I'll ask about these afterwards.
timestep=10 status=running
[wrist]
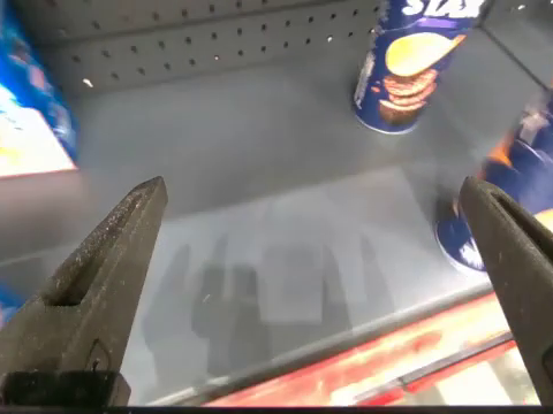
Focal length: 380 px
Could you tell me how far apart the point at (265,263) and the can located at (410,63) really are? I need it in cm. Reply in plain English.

Best guess: 19.1 centimeters.

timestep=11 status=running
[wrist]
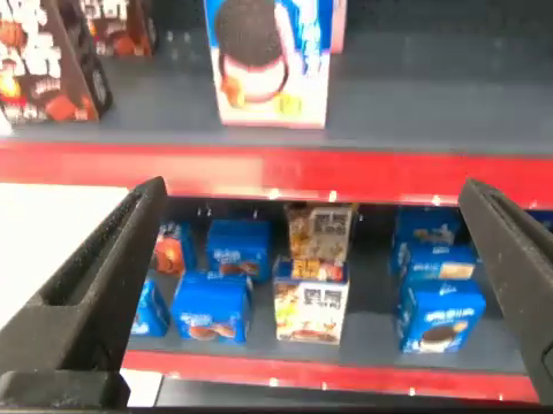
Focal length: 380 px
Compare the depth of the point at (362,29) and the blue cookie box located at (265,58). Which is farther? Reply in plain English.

The point at (362,29), I'd say.

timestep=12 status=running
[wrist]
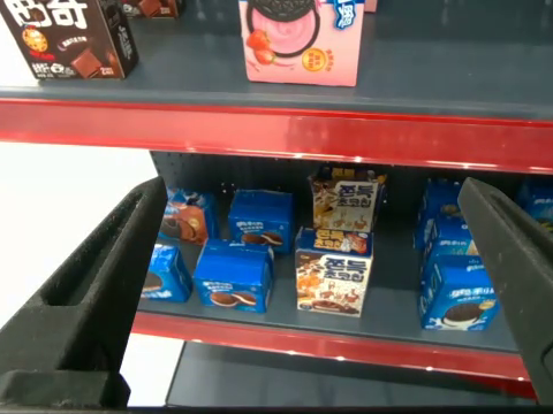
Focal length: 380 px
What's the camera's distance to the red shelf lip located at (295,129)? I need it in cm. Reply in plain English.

Somewhere near 30.6 centimeters.

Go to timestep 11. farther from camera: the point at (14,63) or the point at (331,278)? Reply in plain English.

The point at (331,278) is further.

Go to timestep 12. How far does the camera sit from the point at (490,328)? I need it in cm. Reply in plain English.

Estimated at 56.5 centimeters.

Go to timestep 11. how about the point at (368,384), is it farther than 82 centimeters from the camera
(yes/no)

No

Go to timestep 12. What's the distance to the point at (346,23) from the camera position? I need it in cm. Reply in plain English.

Roughly 28.4 centimeters from the viewpoint.

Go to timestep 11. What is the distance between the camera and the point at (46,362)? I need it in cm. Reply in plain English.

That's 6.7 centimeters.

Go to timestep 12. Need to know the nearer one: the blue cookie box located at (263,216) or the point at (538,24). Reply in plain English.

The closer one is the point at (538,24).

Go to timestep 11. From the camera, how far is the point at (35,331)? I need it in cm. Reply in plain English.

The depth is 7.2 centimeters.

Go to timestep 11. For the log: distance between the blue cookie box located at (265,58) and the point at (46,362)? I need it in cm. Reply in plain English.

Straight line: 27.6 centimeters.

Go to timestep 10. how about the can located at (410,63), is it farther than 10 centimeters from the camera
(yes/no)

Yes

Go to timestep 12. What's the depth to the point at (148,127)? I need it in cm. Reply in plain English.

I'd say 32.6 centimeters.

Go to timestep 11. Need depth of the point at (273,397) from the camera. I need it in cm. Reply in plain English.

It's about 87.7 centimeters away.

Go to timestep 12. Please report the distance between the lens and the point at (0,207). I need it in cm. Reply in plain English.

I'd estimate 136.9 centimeters.

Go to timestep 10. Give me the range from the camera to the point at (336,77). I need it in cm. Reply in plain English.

About 38.9 centimeters from the camera.

